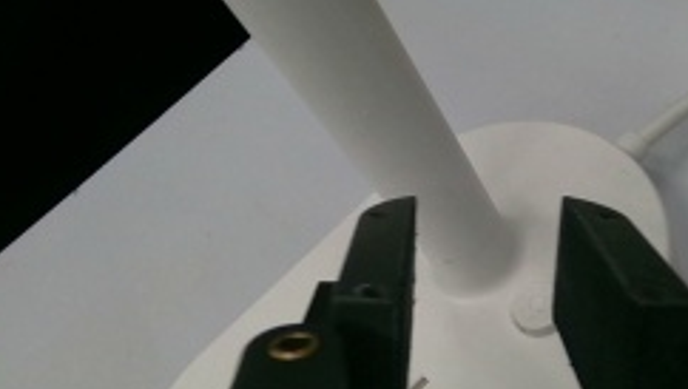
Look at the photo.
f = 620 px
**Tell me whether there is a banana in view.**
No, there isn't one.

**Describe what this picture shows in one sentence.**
Two dark gripper fingers reach toward a white object with a round base, a slanted post, a small round button and a white cable, on a pale surface with a black area in the upper left corner.

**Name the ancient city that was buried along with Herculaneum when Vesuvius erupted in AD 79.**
Pompeii

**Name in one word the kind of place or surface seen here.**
Tabletop

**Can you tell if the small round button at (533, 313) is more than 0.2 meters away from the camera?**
no

